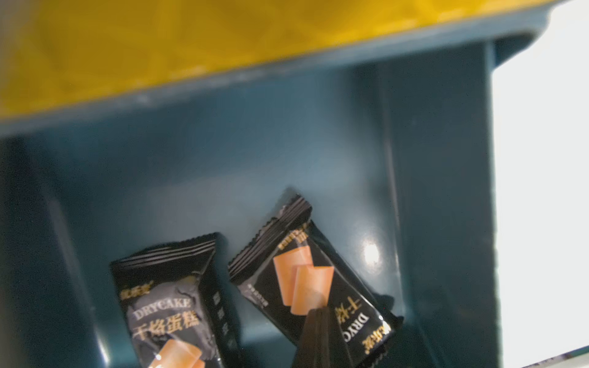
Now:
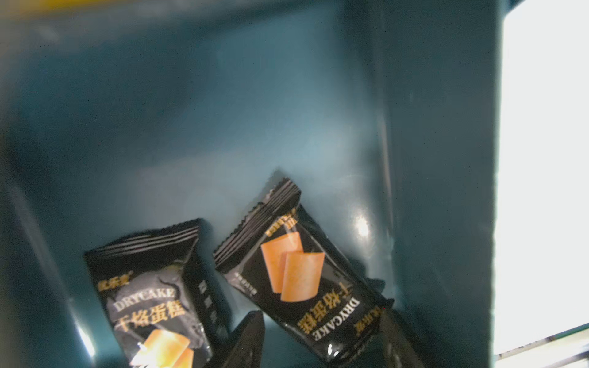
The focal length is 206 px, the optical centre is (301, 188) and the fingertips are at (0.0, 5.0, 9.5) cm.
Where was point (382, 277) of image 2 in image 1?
[391, 294]
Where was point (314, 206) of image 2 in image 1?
[325, 222]
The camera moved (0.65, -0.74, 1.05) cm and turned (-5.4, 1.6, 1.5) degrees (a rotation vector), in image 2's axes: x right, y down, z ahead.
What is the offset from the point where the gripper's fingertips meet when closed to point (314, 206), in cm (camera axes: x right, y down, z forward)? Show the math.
Same point in image 1: (325, 222)
Lens distortion: small
Without the rotation = (325, 222) rotated by (5.4, -1.6, -1.5) degrees = (320, 202)
Disparity in x = 320 - 314 = 6 px, too small to triangulate
Depth by eye ≈ 12.3 cm
Right of the camera = (x - centre x) × depth / focal length = (314 - 301) × 12.3 / 206 = 0.8 cm
Down from the camera = (y - centre y) × depth / focal length = (206 - 188) × 12.3 / 206 = 1.1 cm
From the fingertips = (right, down, depth) - fingertips = (0.8, 1.1, 12.3) - (0.0, 5.0, 9.5) = (0.8, -3.9, 2.8) cm
Is that point where the fingertips would close? no
